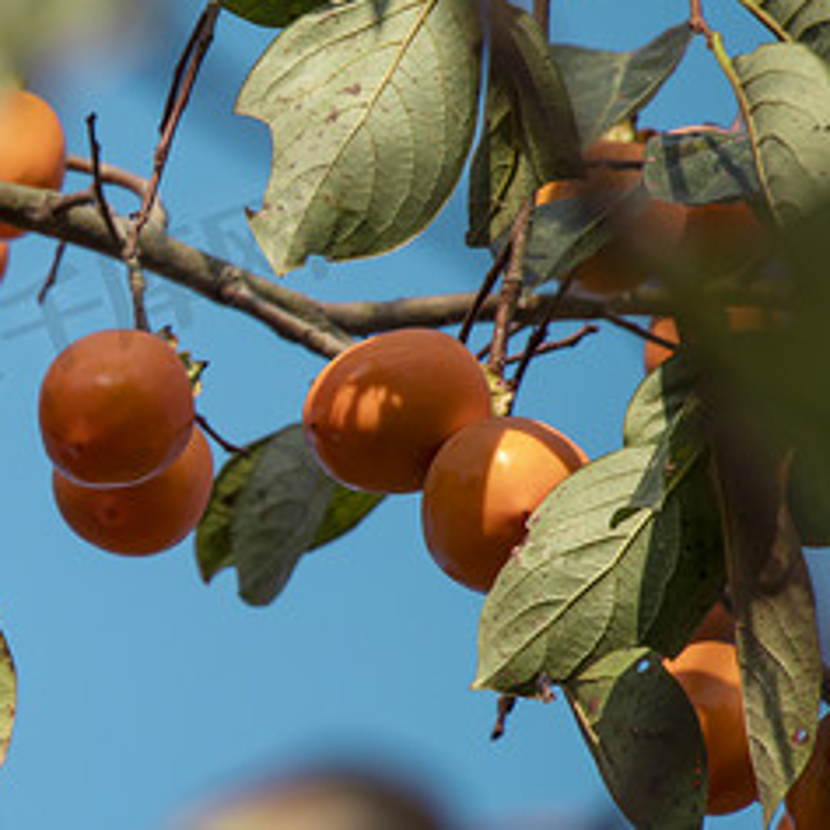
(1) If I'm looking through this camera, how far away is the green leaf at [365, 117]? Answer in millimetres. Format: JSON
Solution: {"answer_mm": 875}
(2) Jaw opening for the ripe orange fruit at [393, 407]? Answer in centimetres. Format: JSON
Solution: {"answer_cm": 5.8}
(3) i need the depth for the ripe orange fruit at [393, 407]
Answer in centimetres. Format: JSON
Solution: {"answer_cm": 89.6}
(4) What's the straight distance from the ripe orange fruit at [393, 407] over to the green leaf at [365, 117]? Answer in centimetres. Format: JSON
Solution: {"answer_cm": 9.3}
